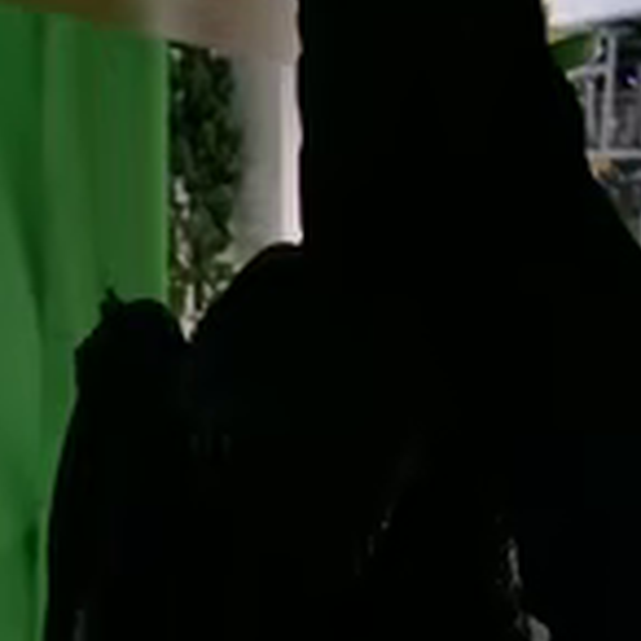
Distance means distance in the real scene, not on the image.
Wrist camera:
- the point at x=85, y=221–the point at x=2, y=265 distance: 20.7 cm
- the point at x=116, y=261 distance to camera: 126.4 cm
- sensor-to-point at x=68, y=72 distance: 114.3 cm
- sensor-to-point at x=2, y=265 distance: 102.2 cm
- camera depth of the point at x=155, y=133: 135.2 cm
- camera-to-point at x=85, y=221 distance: 118.9 cm
